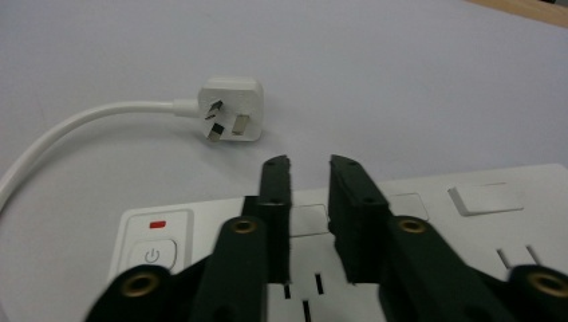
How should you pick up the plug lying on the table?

Grip it by its plastic body rather than pulling on the cord or squeezing the metal pins.

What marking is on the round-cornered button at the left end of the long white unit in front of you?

A power symbol

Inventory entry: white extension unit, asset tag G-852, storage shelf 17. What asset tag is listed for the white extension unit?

The asset tag listed is G-852.

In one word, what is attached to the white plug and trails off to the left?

Cable

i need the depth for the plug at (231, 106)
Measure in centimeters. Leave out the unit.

16.7

